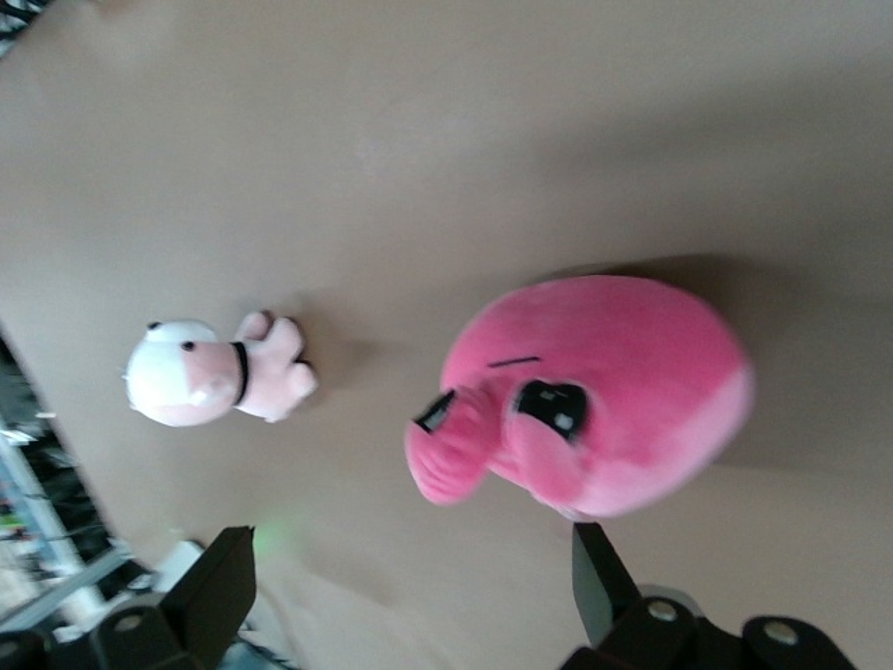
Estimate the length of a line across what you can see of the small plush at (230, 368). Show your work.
Real size ≈ 18.5 cm
Edges: (126, 373), (308, 365)
Size in pixels = √((308 - 126)² + (373 - 365)²) = 182 px
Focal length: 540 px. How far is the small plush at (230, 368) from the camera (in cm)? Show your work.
Distance = focal length × real size / size in pixels = 540 × 18.5 / 182 = 54.9 cm
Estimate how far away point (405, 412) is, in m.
0.575
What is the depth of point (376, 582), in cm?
76.8
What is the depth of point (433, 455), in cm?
26.6
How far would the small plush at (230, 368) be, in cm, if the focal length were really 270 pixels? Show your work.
Distance = focal length × real size / size in pixels = 270 × 18.5 / 182 = 27.4 cm
